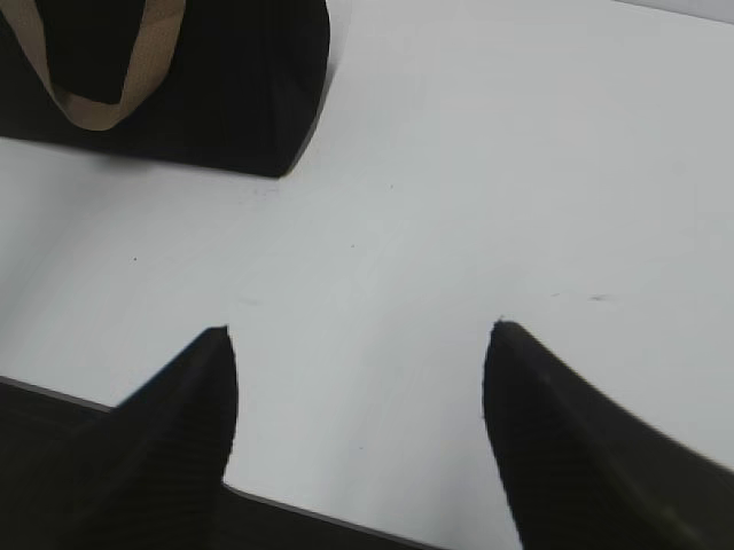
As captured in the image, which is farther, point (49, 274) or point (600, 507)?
point (49, 274)

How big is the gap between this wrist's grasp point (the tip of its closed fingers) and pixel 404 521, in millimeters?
221

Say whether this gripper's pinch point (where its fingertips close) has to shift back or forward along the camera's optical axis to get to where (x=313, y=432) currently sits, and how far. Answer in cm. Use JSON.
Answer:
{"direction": "forward", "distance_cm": 21.0}

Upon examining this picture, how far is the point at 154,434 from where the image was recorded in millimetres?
79

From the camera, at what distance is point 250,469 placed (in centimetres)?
32.1

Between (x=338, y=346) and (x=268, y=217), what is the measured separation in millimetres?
115

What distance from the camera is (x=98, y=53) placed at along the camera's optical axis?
0.376 m

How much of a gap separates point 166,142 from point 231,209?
0.230 ft

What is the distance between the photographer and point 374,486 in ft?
1.036

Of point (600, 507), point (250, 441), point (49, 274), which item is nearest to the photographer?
point (600, 507)

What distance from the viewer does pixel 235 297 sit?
37.8 cm

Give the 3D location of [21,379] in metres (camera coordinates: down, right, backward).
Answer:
(0.077, -0.214, -0.348)

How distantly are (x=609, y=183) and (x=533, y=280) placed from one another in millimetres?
109

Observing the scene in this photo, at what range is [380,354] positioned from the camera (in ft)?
1.171

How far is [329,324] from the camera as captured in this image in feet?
1.207

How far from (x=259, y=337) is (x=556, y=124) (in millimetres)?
292

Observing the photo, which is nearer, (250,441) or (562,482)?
(562,482)

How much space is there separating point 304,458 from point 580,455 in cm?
27.1

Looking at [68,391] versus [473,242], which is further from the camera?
[473,242]

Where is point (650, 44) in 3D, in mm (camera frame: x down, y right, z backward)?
(-190, 254, -513)

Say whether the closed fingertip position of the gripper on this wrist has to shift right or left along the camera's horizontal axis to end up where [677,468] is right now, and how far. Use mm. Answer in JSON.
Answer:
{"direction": "right", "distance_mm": 39}

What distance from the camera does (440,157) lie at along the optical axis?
17.47 inches

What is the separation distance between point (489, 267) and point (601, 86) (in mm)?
213

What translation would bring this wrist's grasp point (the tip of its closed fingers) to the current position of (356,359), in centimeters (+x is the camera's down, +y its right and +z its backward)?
(4.1, -0.7, -23.4)

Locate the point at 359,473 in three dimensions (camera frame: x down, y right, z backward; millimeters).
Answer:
(124, -6, -319)

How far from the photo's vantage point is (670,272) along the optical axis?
0.389 meters

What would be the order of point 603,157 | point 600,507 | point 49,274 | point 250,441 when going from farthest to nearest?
point 603,157
point 49,274
point 250,441
point 600,507
